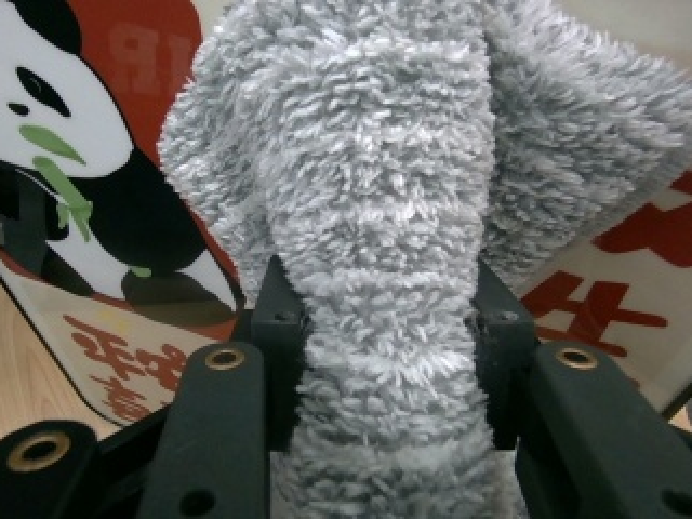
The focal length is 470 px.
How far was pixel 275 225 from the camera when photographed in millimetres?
86

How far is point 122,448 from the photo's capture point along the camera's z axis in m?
0.066

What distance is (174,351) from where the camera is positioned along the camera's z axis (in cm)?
23.3

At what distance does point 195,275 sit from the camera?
18.7 centimetres

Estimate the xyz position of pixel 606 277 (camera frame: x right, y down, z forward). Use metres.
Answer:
(0.071, 0.005, 0.129)

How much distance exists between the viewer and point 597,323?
14.0 centimetres

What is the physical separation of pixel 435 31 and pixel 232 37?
0.035 metres

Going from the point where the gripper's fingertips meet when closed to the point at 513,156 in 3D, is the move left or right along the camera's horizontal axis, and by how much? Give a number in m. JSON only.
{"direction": "right", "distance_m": 0.026}

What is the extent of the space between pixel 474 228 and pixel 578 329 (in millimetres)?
82

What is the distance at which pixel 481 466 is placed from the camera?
0.257 feet

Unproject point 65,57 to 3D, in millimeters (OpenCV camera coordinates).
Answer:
(-85, -61, 139)

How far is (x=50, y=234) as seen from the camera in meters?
0.201

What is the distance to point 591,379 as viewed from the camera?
6.9 centimetres

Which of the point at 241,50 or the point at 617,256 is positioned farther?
the point at 617,256

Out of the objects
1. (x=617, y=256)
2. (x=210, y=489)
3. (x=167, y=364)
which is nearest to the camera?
(x=210, y=489)

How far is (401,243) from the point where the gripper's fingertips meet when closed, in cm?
3.6

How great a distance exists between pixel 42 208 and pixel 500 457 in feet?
0.645

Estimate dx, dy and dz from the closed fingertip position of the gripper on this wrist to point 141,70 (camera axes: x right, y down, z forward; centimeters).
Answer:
(-6.5, -6.3, 2.1)

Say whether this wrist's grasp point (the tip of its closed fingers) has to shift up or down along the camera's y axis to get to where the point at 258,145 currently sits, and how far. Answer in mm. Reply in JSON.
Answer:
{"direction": "up", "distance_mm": 29}

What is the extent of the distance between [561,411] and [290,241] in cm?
5.0

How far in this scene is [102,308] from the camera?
227 mm

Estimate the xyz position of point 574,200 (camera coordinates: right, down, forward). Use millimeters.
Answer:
(43, -11, 90)

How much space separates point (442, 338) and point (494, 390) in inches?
0.49

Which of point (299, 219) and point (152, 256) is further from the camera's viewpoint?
point (152, 256)

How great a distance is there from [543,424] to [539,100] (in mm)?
55

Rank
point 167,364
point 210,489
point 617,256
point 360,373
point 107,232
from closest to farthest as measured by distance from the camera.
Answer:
point 210,489, point 360,373, point 617,256, point 107,232, point 167,364

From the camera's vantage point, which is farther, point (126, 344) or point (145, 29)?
point (126, 344)
